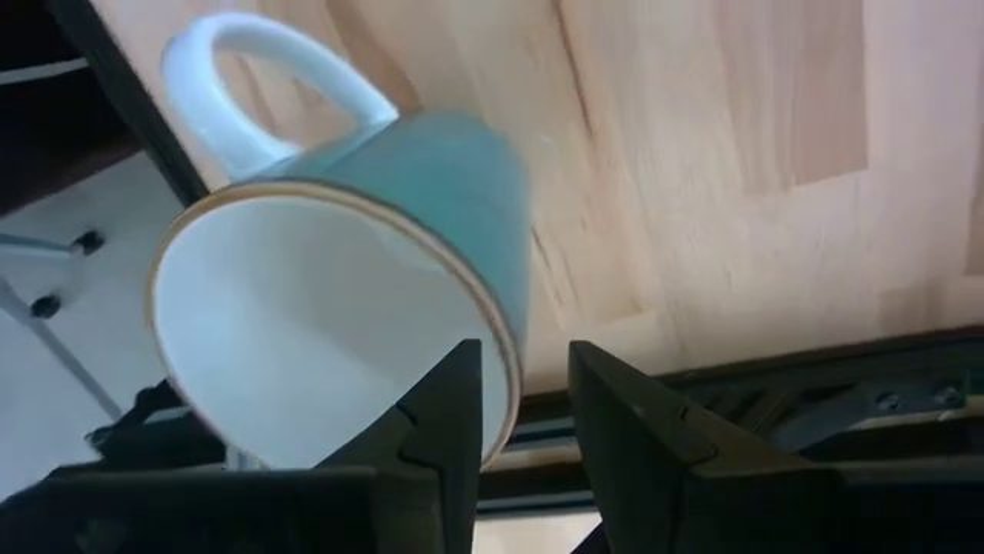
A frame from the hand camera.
Which side of the white handle seen at 248,148 do I nudge, right or left, so it ends up farther from the middle of the image?
right
Is the gripper's right side, from the camera's view, the side facing the white handle seen at 248,148?
no
Should a rope on the mug seen at 309,343 be pulled leftwards to centre it in the frame?
no
